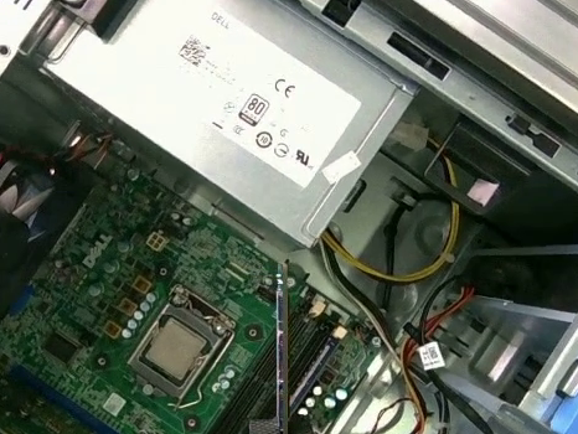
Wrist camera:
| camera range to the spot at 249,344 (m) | 0.333 |
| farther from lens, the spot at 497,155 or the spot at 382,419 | spot at 382,419 |
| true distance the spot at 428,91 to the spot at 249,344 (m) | 0.205 |
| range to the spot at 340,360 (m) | 0.338 |
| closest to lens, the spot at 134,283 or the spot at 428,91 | spot at 428,91 |
